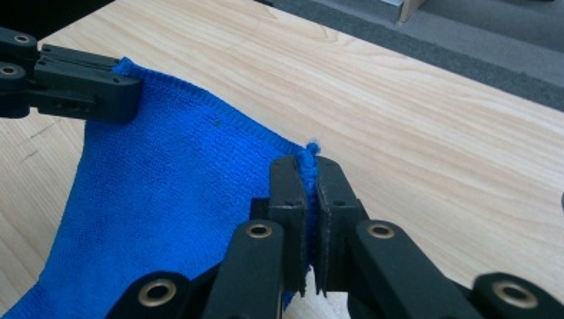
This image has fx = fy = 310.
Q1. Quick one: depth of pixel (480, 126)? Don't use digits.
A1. twenty-six centimetres

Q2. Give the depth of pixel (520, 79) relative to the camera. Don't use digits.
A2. one hundred ten centimetres

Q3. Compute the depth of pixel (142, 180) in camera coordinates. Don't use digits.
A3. fifteen centimetres

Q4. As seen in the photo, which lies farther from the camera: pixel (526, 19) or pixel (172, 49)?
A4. pixel (526, 19)

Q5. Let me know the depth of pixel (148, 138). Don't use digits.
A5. fifteen centimetres

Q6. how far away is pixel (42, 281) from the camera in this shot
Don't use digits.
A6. eighteen centimetres

